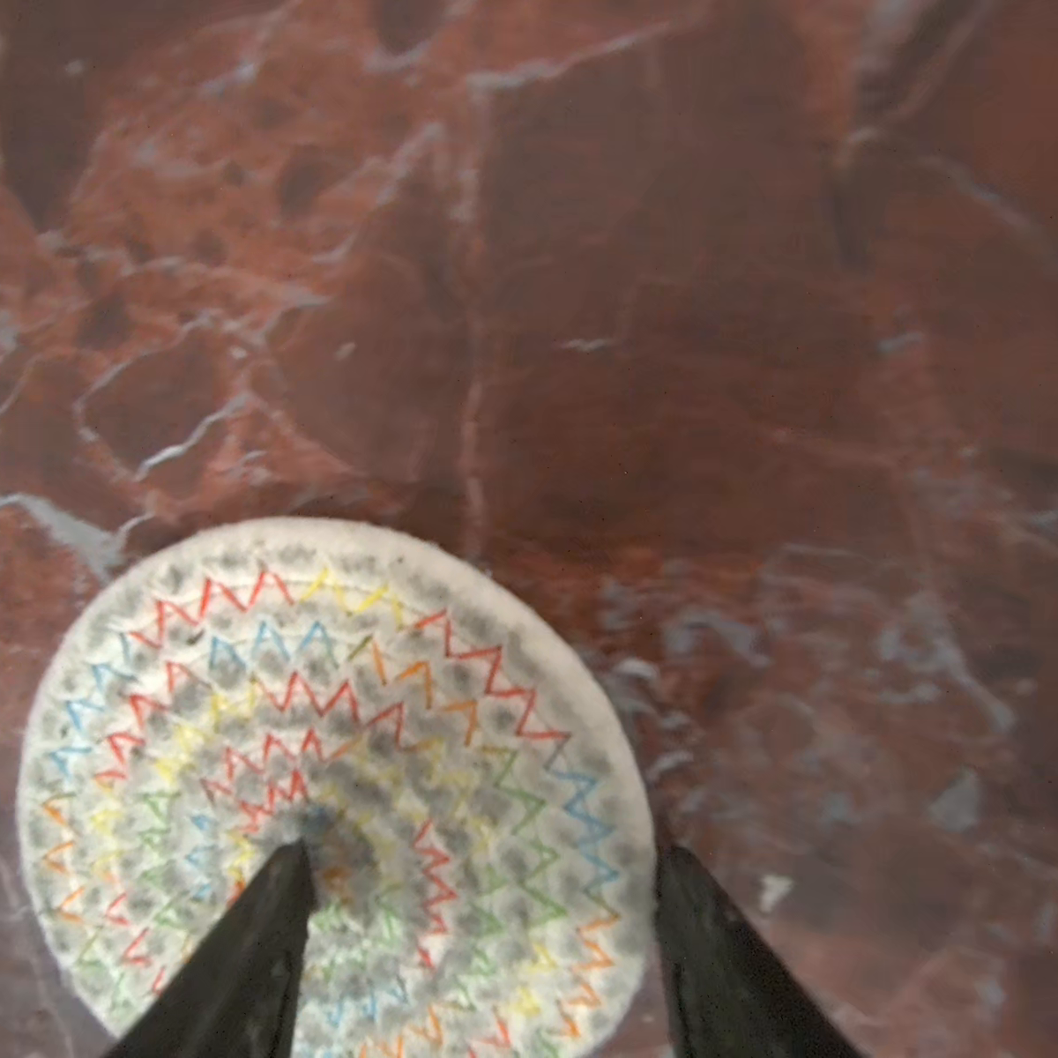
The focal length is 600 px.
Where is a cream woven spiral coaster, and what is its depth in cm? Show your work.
Pixel: (303, 681)
Edge pixels: (18, 788), (642, 788)
Span in pixels = 642 − 18 = 624 px
Physical span ≈ 10.2 cm
Distance from the camera = focal length × physical span / span in pixels = 600 × 10.2 / 624 = 9.8 cm
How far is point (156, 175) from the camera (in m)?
0.089
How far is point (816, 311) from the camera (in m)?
0.080
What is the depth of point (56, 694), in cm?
9.7
